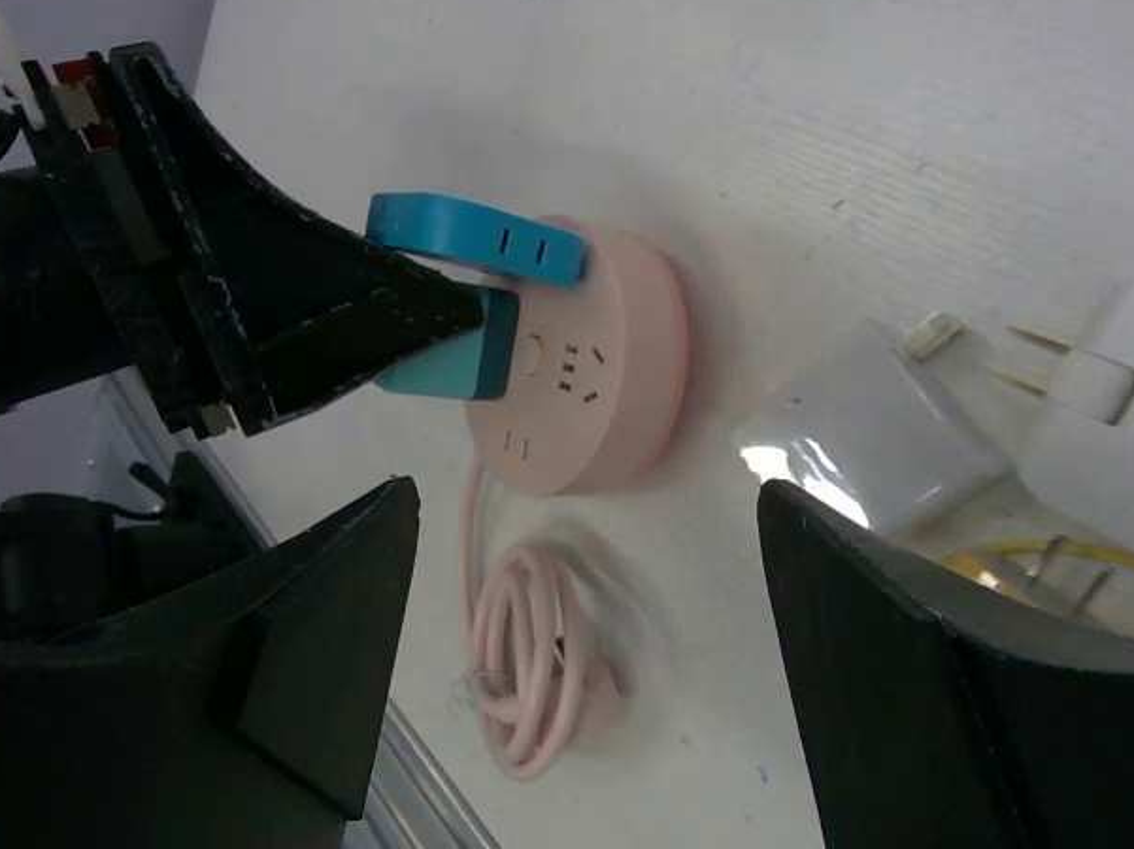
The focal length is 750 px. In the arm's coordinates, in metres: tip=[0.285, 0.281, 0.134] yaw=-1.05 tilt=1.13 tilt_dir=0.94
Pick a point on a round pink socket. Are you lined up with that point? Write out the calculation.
Round pink socket: at (599, 387)
Where the gripper would land if lowered straight down: (833, 490)
Gap right in the picture ≈ -0.053 m
Gap up in the picture ≈ 0.033 m
Picture right, in the arm's axes = (cos(yaw), sin(yaw)) = (cos(-1.05), sin(-1.05)) = (0.498, -0.867)
Picture up, in the arm's axes = (-sin(yaw), cos(yaw)) = (0.867, 0.498)
Move = gap right × picture right + gap up × picture up = -0.053 × (0.498, -0.867) + 0.033 × (0.867, 0.498) = (0.002, 0.062) m
Target = tip + move = (0.285, 0.281) + (0.002, 0.062) = (0.287, 0.343) m
Distance to move = √(0.002² + 0.062²) = 0.062 m
Lined up (within 0.02 m)? 0.062 ≥ 0.02, so no
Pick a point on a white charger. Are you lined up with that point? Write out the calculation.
White charger: at (883, 444)
Where the gripper would land if lowered straight down: (833, 490)
Gap right in the picture ≈ 0.027 m
Gap up in the picture ≈ 0.013 m
Picture right, in the arm's axes = (cos(yaw), sin(yaw)) = (cos(-1.05), sin(-1.05)) = (0.498, -0.867)
Picture up, in the arm's axes = (-sin(yaw), cos(yaw)) = (0.867, 0.498)
Move = gap right × picture right + gap up × picture up = 0.027 × (0.498, -0.867) + 0.013 × (0.867, 0.498) = (0.025, -0.017) m
Target = tip + move = (0.285, 0.281) + (0.025, -0.017) = (0.310, 0.264) m
Distance to move = √(0.025² + (-0.017)²) = 0.030 m
Lined up (within 0.02 m)? 0.030 ≥ 0.02, so no
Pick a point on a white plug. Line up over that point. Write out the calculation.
White plug: at (1074, 370)
Where the gripper would land if lowered straight down: (833, 490)
Gap right in the picture ≈ 0.071 m
Gap up in the picture ≈ 0.031 m
Picture right, in the arm's axes = (cos(yaw), sin(yaw)) = (cos(-1.05), sin(-1.05)) = (0.498, -0.867)
Picture up, in the arm's axes = (-sin(yaw), cos(yaw)) = (0.867, 0.498)
Move = gap right × picture right + gap up × picture up = 0.071 × (0.498, -0.867) + 0.031 × (0.867, 0.498) = (0.062, -0.046) m
Target = tip + move = (0.285, 0.281) + (0.062, -0.046) = (0.347, 0.235) m
Distance to move = √(0.062² + (-0.046)²) = 0.077 m
Lined up before the move (within 0.02 m)? 0.077 ≥ 0.02, so no
